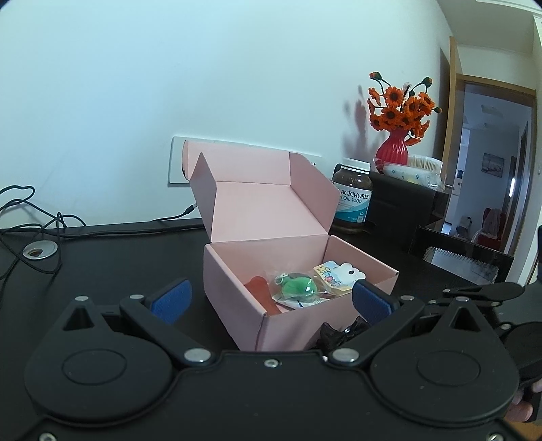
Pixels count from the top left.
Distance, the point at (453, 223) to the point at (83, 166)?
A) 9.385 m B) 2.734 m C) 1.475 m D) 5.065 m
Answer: D)
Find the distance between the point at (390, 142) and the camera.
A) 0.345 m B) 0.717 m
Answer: B)
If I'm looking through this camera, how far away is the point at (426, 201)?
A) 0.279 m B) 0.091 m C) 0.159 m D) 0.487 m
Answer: D)
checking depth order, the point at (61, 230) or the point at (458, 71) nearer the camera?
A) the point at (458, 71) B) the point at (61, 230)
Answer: B)
